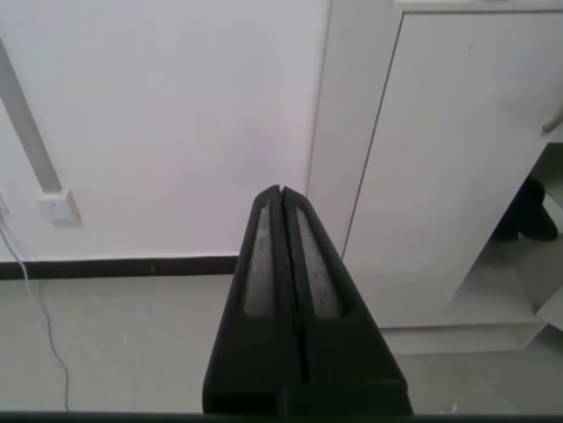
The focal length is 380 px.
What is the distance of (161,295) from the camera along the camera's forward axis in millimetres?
1038

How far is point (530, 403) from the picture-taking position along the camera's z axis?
0.983m

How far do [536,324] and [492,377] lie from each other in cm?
17.5

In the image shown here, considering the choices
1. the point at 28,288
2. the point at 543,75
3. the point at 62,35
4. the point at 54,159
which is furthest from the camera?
the point at 28,288

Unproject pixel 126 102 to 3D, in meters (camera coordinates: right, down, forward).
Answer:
(-0.318, -0.221, 0.750)

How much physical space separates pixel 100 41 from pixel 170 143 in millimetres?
239

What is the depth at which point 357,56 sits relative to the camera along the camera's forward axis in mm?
561

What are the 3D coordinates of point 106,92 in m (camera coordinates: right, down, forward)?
(-0.351, -0.238, 0.731)

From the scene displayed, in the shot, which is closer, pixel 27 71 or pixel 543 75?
pixel 543 75

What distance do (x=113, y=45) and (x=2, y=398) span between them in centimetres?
83.2

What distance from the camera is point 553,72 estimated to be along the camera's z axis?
514 mm

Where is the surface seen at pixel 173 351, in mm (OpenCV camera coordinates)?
(-279, 358, 942)

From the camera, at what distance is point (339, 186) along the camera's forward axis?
0.672m

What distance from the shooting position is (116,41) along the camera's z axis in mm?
678

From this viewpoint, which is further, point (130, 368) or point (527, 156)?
point (130, 368)

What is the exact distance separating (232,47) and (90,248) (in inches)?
25.65

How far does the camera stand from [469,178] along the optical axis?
24.15 inches

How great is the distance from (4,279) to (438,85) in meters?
1.159

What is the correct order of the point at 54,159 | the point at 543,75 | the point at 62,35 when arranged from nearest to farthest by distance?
1. the point at 543,75
2. the point at 62,35
3. the point at 54,159

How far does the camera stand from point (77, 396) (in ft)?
2.772

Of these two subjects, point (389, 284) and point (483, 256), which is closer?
point (389, 284)

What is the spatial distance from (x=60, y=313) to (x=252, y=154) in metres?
0.673

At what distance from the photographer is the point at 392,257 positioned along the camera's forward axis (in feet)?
2.383
